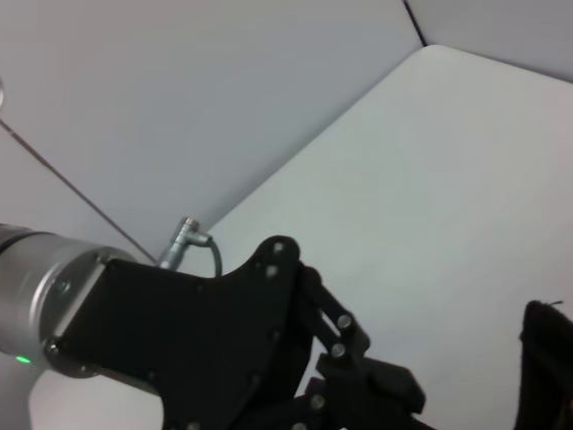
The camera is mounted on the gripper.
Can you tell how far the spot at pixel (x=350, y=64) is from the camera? around 0.729 m
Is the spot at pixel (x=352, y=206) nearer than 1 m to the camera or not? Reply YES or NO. YES
